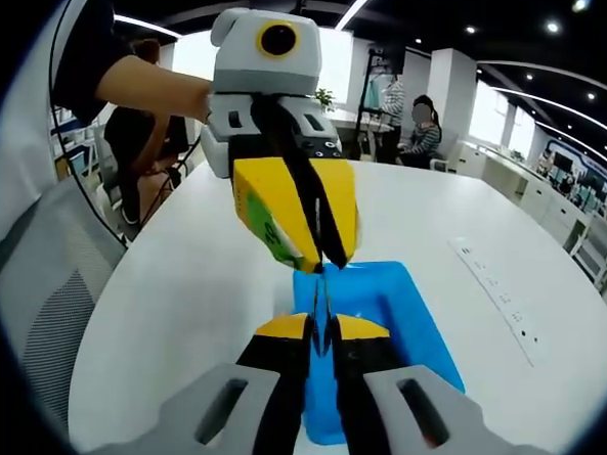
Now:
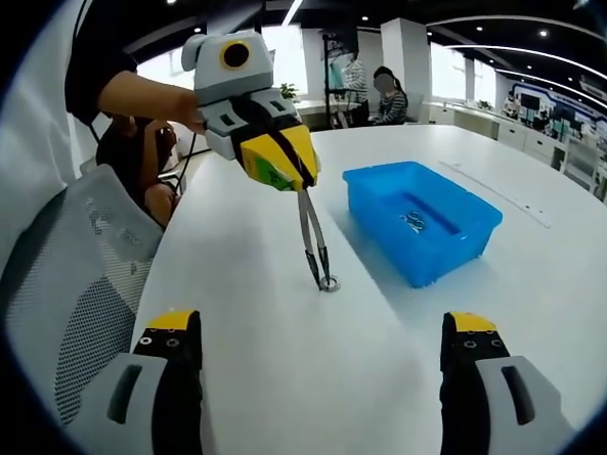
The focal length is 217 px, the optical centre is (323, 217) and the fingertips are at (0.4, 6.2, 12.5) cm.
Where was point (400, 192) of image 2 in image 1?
[374, 294]
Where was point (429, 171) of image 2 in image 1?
[411, 283]
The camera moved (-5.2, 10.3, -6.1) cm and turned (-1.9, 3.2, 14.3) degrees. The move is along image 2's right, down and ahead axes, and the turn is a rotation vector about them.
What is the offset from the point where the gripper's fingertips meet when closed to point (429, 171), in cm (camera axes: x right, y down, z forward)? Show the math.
Same point in image 1: (411, 283)
Lens distortion: too large to triangulate
Depth by eye ≈ 26.6 cm
Right of the camera ≈ 14.5 cm
Down from the camera ≈ -6.4 cm
Offset = (right, down, depth) − fingertips = (14.5, -6.4, 26.6) − (0.4, 6.2, 12.5) = (14.1, -12.6, 14.1) cm
Between the fingers? no
